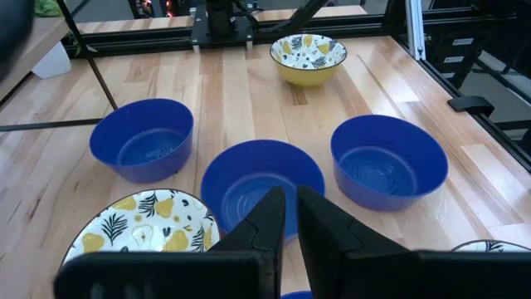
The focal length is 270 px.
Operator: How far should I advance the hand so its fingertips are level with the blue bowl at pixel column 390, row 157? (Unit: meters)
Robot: 0.230
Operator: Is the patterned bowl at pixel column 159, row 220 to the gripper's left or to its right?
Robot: left
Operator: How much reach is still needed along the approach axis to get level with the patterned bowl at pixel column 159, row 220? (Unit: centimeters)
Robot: 12.9
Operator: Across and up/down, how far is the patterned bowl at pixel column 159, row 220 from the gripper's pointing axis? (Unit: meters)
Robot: left: 0.117, then down: 0.099
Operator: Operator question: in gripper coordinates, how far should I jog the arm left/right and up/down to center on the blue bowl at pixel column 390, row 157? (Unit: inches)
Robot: right: 5.9, then down: 2.7
